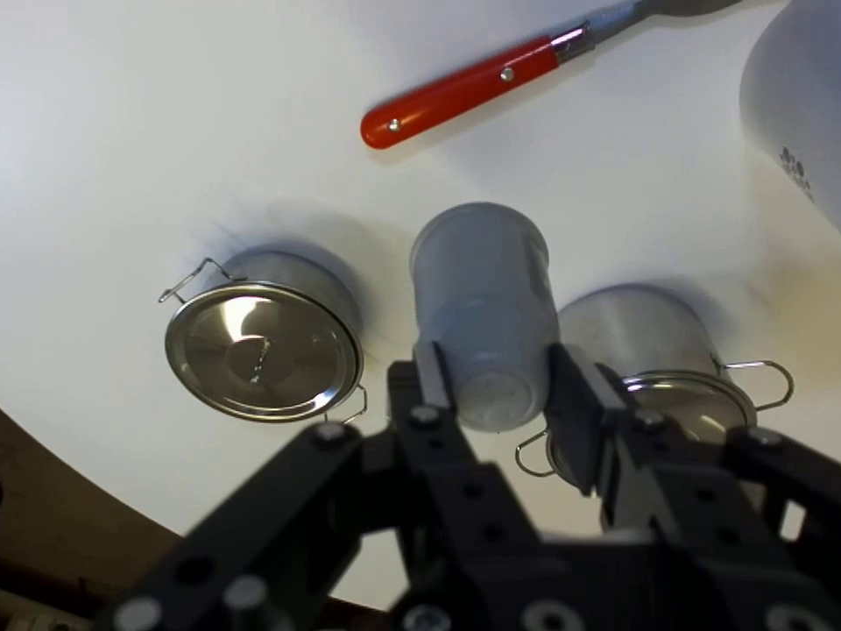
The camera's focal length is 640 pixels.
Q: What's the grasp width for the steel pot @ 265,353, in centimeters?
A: 9.8 centimeters
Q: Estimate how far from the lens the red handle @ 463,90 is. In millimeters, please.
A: 268 millimeters
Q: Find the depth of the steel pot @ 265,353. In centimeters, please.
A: 33.1 centimeters
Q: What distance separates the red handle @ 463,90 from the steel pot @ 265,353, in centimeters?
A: 16.0 centimeters
